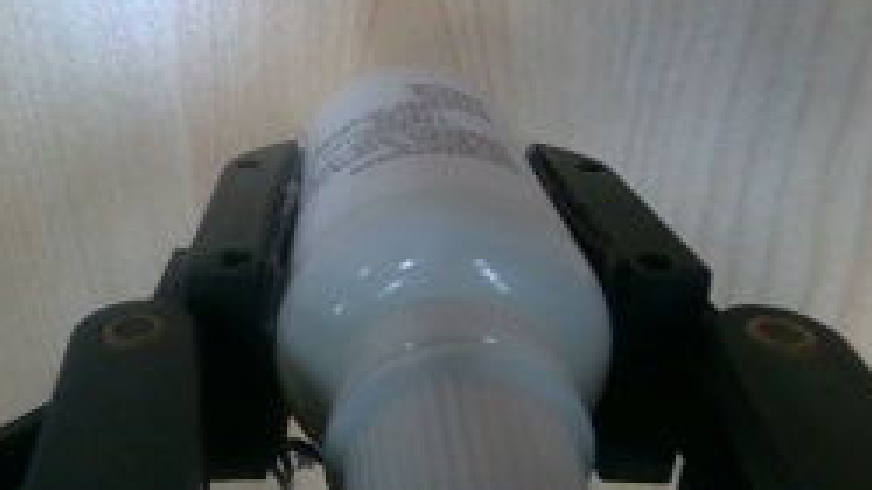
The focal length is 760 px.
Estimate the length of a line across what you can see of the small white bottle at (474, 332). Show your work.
Real size ≈ 3.2 cm
Endpoints: (278, 332), (607, 332)
Size in pixels = 607 − 278 = 329 px
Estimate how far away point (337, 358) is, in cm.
7.3
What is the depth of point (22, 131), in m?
0.161
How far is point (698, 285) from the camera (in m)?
0.076
